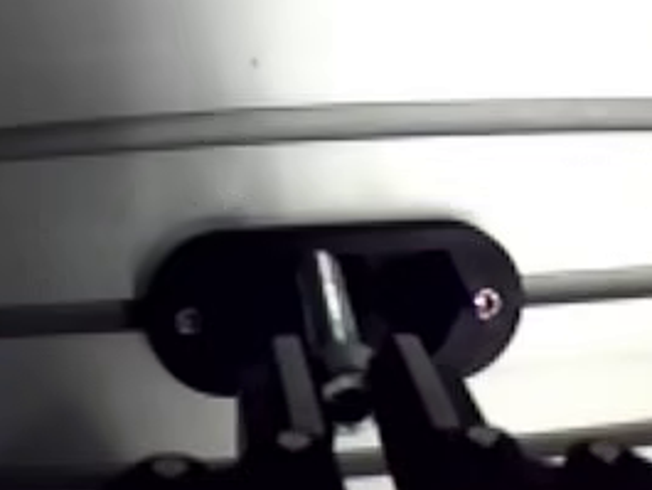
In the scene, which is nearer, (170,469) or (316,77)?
(170,469)

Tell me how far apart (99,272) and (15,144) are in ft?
0.139

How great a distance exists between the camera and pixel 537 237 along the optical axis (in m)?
0.268

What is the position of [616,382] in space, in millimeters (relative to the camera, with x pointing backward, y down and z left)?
(-283, 42, -91)

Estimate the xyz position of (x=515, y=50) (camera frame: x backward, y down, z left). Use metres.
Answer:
(-0.256, -0.054, -0.053)

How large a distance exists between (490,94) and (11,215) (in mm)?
135

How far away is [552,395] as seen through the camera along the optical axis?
0.918 ft

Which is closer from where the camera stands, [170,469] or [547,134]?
[170,469]

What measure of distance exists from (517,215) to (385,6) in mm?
69

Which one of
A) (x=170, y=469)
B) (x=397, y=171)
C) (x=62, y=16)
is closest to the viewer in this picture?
(x=170, y=469)

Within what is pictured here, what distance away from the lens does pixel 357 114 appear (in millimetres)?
260

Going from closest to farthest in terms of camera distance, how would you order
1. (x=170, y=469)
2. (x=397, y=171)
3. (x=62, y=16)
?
(x=170, y=469) < (x=62, y=16) < (x=397, y=171)

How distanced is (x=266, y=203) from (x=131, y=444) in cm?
8.0

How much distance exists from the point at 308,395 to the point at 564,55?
0.147 metres

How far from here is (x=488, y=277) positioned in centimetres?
25.7

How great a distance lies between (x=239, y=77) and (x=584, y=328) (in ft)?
0.411

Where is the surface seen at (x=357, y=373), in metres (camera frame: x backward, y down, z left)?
(-0.181, 0.024, -0.006)

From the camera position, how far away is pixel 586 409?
28.3 cm

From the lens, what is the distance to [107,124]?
9.86 inches

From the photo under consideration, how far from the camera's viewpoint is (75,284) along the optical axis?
0.827 feet

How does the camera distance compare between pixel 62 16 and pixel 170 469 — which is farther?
pixel 62 16

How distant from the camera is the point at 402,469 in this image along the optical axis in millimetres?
159

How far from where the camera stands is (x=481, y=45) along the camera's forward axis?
254 mm
